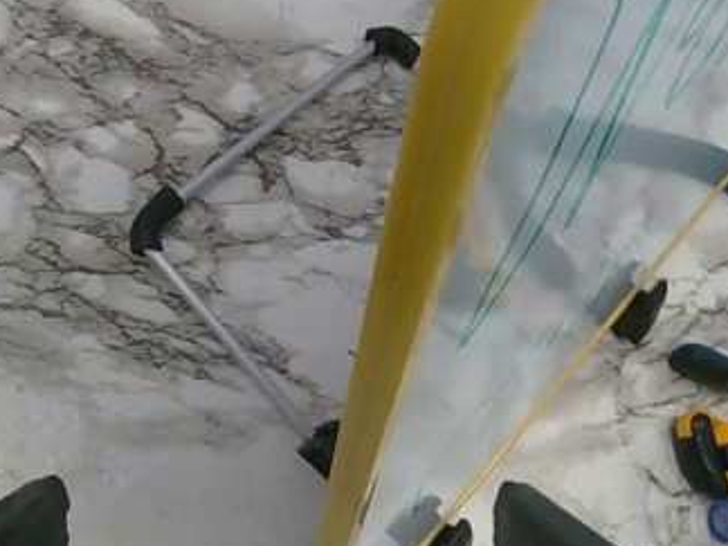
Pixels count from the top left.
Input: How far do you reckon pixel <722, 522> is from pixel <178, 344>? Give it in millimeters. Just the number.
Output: 246
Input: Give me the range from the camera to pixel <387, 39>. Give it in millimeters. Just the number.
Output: 388
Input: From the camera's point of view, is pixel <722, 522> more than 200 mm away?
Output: Yep
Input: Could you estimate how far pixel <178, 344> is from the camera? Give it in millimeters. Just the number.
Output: 310
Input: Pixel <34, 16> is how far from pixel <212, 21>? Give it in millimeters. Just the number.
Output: 67
